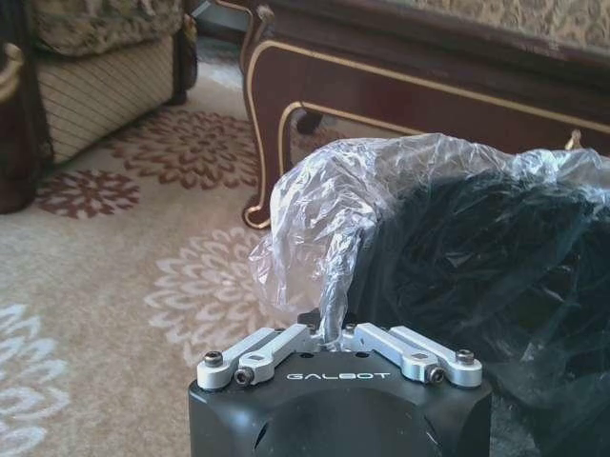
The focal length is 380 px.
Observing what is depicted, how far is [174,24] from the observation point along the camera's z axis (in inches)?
41.95

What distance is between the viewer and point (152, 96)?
118.8cm

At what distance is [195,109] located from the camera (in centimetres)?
139.5

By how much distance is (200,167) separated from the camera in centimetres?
106.6

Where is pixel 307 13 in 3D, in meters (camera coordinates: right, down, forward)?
(0.000, -0.363, 0.615)

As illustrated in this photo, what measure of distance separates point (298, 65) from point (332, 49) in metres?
0.07

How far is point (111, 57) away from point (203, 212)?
454 mm

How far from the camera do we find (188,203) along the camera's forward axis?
912mm

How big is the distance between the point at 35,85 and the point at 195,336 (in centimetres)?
57.2

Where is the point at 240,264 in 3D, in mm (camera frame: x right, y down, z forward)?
(-137, 64, 775)

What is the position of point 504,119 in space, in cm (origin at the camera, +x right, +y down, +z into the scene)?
(35.4, -20.4, 66.9)

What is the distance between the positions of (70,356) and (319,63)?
61.9 centimetres

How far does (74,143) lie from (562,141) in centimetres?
103.5

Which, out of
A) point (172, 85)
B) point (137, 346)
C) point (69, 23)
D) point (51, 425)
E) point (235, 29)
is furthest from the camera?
point (235, 29)

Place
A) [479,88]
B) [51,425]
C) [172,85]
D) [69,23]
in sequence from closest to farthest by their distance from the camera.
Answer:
[51,425], [479,88], [69,23], [172,85]

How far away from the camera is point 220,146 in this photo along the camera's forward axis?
1.20 m

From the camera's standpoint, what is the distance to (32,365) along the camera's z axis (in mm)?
518

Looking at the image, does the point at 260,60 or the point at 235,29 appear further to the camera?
the point at 235,29

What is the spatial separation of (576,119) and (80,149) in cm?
105.7

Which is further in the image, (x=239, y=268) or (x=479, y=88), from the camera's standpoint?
(x=239, y=268)

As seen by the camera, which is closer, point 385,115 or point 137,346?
point 137,346

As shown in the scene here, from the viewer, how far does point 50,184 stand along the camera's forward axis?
0.85 meters

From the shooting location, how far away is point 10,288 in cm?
60.4
